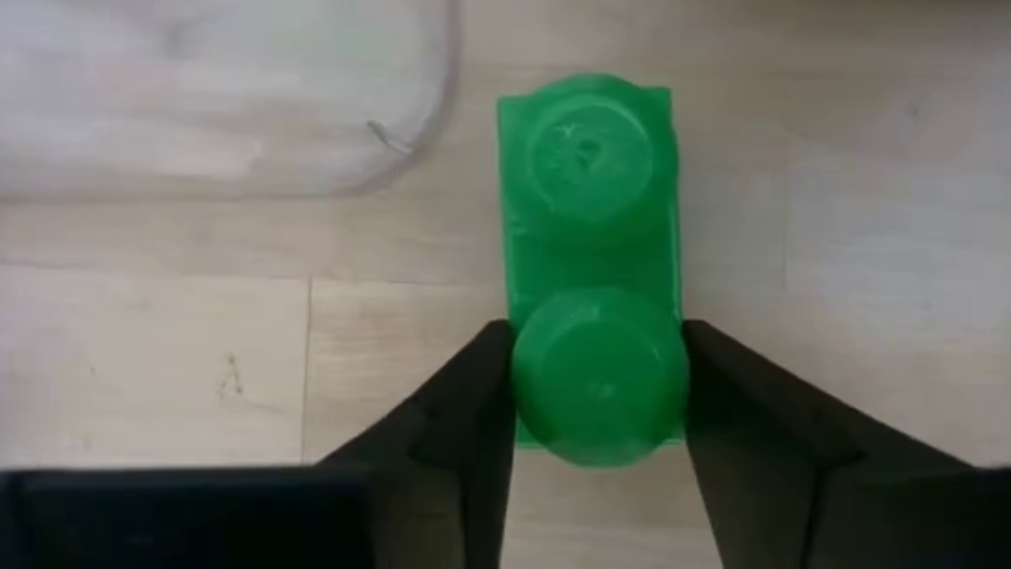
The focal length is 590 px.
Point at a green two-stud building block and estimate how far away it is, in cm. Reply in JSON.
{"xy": [587, 258], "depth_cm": 9.7}
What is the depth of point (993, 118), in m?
0.11
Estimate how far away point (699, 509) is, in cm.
11.6
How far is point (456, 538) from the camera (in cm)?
5.9
